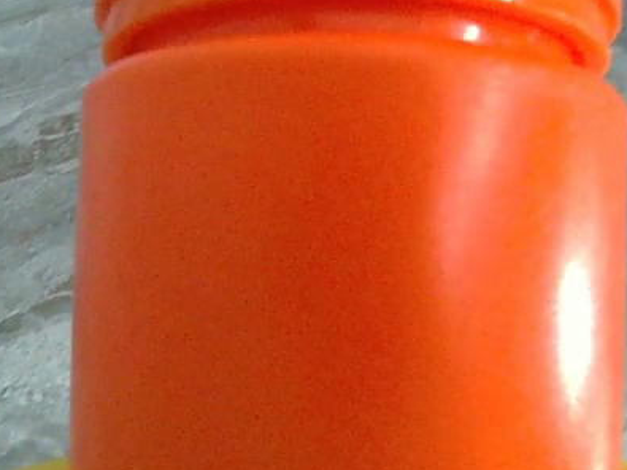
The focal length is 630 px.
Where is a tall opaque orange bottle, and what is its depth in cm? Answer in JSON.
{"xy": [351, 269], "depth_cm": 4.8}
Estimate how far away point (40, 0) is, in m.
0.439
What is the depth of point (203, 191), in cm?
4.9
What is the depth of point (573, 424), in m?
0.053
